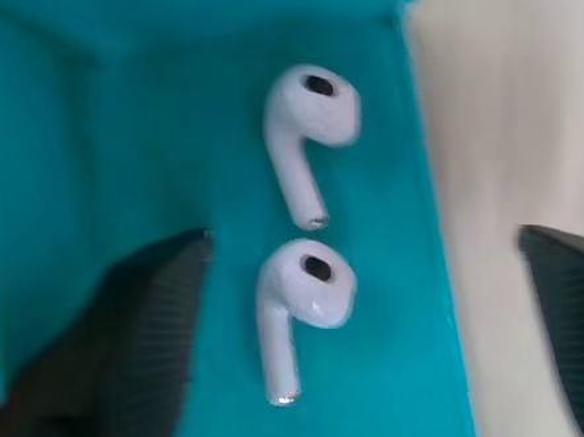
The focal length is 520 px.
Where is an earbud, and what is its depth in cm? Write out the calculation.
Position in the image: (305, 281)
Endpoints: (261, 361), (332, 249)
Apparent size = √((332 - 261)² + (361 - 249)²) = 133 px
Real size ≈ 3.0 cm
Depth = focal length · real size / apparent size = 520 · 3.0 / 133 = 11.7 cm
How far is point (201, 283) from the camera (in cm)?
9.2
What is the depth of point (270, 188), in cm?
12.4
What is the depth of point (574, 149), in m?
0.143
